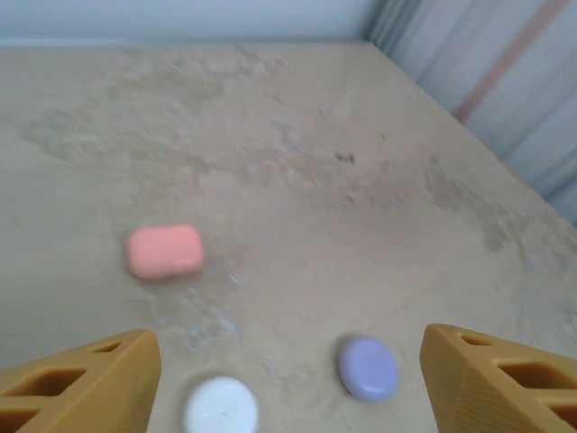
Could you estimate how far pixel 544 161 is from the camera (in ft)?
2.063

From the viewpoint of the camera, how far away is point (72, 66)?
41.6cm

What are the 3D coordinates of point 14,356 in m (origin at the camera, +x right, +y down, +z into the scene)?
(-0.178, 0.092, 0.230)

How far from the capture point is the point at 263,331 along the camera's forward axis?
29.5 centimetres

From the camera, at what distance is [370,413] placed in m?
0.281

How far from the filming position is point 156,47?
1.621ft

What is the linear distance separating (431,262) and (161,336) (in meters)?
0.302

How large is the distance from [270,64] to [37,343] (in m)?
0.487

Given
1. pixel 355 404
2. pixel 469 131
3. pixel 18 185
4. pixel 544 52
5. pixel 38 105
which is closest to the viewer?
pixel 355 404

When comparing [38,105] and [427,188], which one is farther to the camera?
[427,188]

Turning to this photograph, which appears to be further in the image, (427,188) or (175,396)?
(427,188)

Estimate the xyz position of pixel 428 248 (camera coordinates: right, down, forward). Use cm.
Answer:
(17.1, 3.8, 42.1)

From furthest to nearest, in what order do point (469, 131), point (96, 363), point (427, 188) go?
point (469, 131), point (427, 188), point (96, 363)

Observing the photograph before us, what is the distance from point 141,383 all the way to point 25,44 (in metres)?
0.491

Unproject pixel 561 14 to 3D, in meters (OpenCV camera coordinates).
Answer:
(0.440, -0.321, 0.560)

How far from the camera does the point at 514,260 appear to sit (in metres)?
0.461

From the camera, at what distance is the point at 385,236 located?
0.410 m

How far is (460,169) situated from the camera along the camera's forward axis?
55.8 centimetres

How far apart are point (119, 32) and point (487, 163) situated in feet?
2.101

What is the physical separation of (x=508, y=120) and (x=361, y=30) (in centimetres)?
39.9

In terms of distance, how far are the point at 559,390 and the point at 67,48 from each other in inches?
21.37

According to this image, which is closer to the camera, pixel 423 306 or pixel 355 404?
pixel 355 404

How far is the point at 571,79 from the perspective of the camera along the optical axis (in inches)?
22.50
